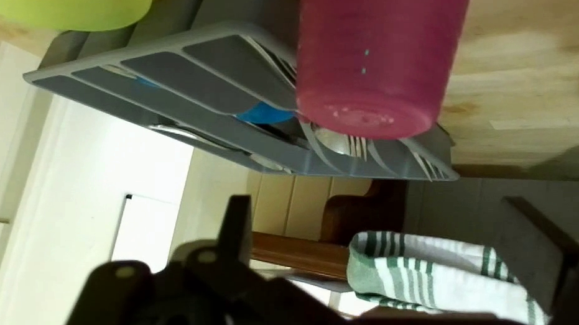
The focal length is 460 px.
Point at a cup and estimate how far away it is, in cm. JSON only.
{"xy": [384, 27], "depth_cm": 15.4}
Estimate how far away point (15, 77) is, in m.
1.55
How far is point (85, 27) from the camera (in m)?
0.30
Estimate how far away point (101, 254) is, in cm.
177.1
